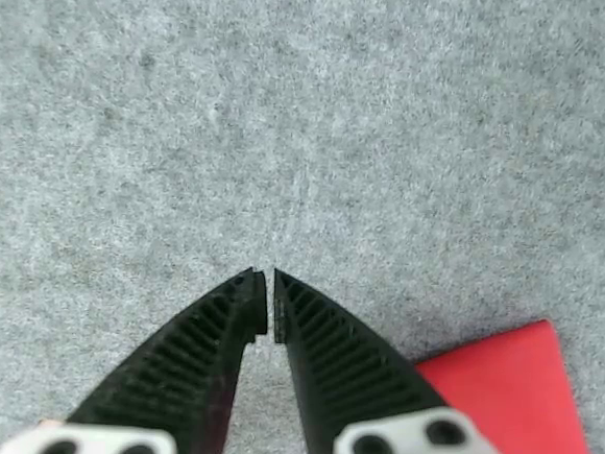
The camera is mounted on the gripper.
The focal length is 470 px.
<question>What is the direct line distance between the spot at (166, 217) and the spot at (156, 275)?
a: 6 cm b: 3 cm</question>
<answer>b</answer>
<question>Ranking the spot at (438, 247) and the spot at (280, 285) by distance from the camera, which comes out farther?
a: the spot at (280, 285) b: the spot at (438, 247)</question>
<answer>b</answer>
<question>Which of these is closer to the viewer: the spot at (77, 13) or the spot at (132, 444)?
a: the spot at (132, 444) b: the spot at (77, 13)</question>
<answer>a</answer>
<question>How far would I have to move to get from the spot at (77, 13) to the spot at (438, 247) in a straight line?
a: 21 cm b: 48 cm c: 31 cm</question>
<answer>a</answer>
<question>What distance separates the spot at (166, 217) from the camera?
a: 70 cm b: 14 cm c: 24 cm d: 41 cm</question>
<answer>c</answer>
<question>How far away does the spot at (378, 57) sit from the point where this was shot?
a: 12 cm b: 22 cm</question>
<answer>b</answer>
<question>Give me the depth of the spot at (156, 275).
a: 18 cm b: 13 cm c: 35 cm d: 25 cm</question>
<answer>d</answer>
